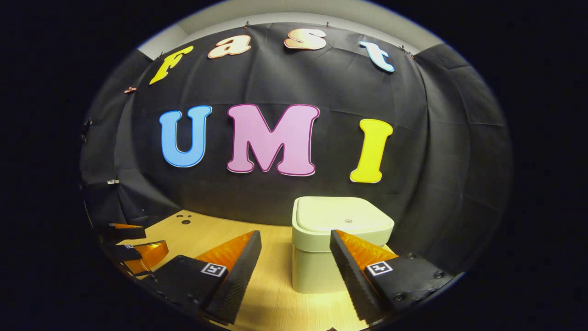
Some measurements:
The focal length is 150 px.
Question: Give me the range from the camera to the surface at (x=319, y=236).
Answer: I'd estimate 20.2 centimetres.

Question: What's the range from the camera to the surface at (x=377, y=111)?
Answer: Its depth is about 49.6 centimetres.

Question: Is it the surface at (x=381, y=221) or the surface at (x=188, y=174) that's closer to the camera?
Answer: Going with the surface at (x=381, y=221).

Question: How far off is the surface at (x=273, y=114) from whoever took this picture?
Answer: Roughly 50.0 centimetres from the viewpoint.

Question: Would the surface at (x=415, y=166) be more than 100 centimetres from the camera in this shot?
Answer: No

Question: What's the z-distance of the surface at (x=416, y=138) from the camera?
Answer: Its depth is about 51.4 centimetres.

